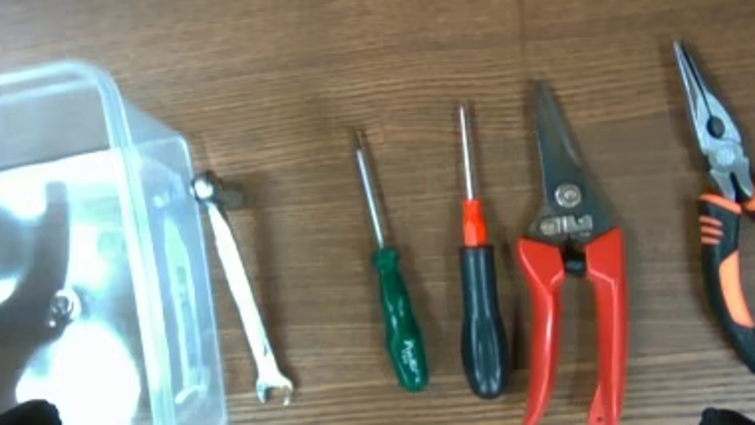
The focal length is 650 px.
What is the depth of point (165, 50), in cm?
34.9
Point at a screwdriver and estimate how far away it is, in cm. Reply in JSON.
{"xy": [408, 354], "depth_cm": 31.9}
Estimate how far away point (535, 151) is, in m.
0.329
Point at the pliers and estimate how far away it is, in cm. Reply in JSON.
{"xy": [571, 243], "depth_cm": 31.7}
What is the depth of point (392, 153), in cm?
33.6
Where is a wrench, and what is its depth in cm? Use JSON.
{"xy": [217, 195], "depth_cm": 32.1}
